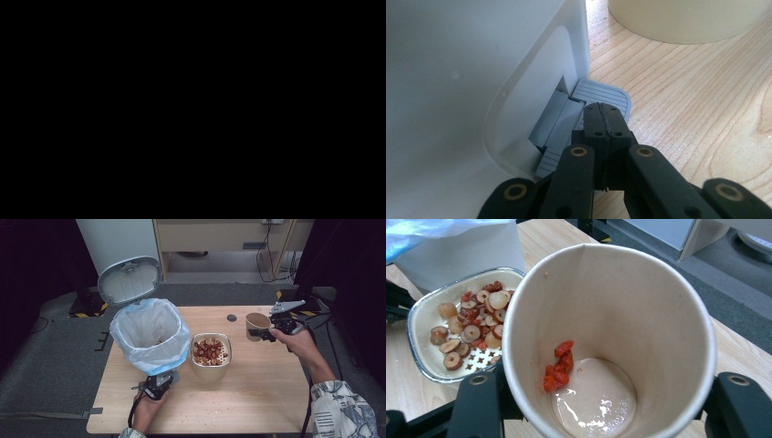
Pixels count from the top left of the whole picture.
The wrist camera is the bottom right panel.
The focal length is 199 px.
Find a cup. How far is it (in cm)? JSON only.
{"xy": [613, 310], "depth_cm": 13.8}
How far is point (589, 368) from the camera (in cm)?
17.5
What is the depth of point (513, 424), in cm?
26.8
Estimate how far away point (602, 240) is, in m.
1.65
